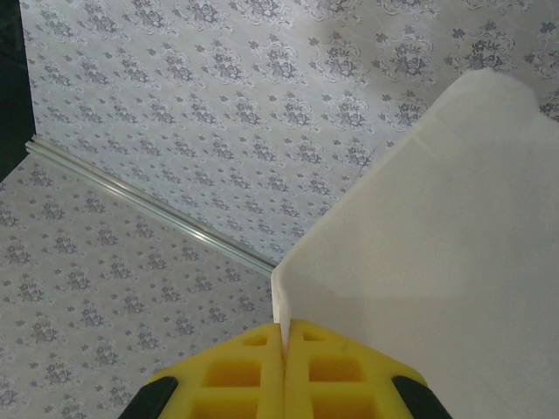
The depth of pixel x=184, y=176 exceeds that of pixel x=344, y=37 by 33.9 centimeters.
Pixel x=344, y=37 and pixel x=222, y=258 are 66.3 centimeters apart.
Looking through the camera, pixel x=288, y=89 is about 52.0 centimeters away.
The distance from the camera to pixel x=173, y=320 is 81.3 centimeters.
